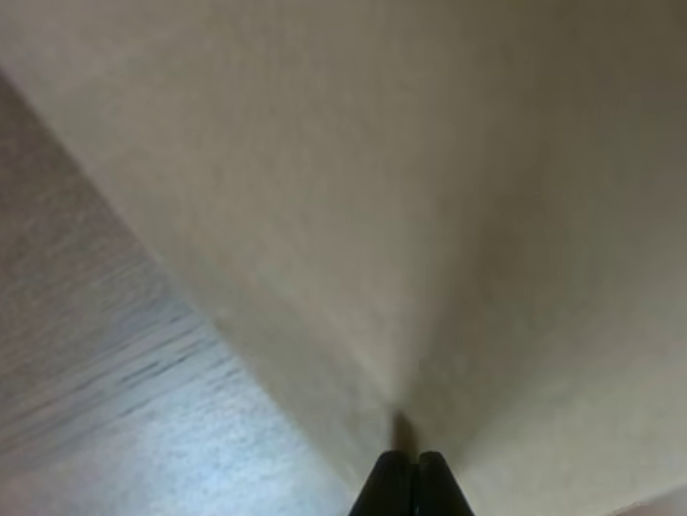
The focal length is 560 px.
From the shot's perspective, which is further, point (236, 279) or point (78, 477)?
point (78, 477)

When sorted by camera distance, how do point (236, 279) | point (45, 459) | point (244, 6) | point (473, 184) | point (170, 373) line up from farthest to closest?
point (45, 459) > point (170, 373) > point (236, 279) > point (473, 184) > point (244, 6)

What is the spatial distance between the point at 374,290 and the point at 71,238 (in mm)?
112

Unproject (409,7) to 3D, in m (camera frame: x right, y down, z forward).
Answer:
(0.020, -0.076, 0.173)

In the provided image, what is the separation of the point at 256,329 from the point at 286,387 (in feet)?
0.104

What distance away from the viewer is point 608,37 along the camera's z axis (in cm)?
17.2

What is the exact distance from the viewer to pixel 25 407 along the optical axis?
260mm

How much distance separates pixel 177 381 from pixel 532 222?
0.529 feet

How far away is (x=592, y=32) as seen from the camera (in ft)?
0.562

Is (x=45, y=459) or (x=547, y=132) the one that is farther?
(x=45, y=459)

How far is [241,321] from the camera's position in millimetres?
230

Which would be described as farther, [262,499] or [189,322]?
[262,499]

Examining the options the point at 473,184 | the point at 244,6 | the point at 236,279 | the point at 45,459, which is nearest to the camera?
the point at 244,6

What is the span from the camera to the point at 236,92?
0.188 m

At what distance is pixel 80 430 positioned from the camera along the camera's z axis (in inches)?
10.42

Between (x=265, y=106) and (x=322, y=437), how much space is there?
0.149 meters

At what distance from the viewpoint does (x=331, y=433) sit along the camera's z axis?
25.5cm

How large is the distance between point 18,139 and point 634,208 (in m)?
0.216

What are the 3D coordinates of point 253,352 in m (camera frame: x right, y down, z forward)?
(-0.036, 0.039, 0.237)

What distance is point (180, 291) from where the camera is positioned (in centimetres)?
22.7

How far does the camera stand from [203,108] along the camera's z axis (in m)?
0.191

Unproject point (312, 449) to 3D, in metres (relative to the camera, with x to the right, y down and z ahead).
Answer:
(-0.014, 0.090, 0.264)
